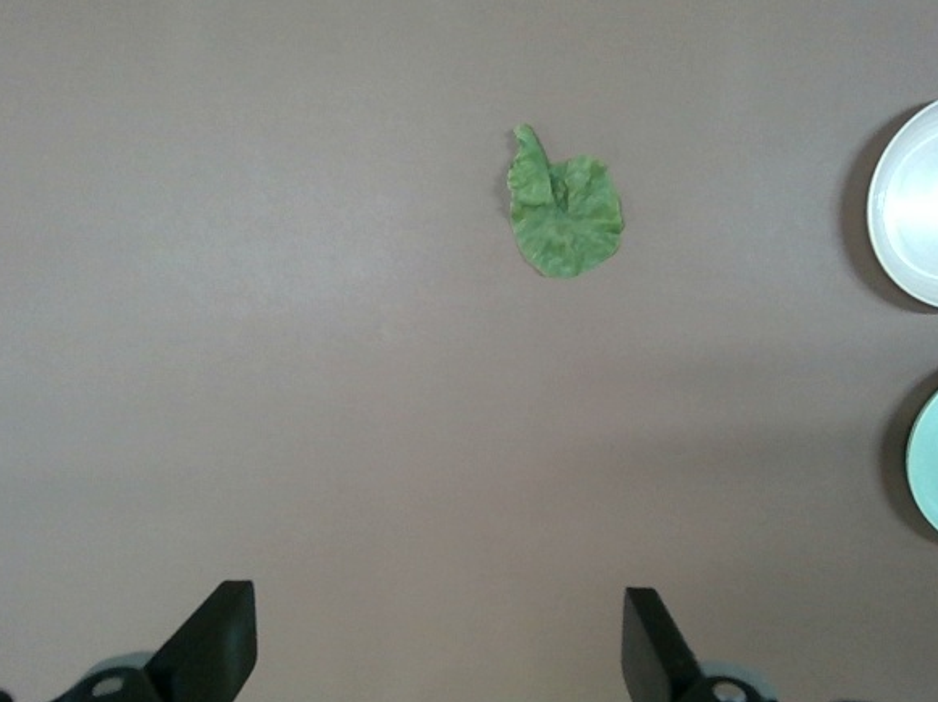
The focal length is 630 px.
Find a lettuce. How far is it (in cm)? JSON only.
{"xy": [565, 223], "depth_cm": 60.6}
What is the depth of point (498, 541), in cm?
65.6
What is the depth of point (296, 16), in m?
0.594
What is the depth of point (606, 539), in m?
0.651
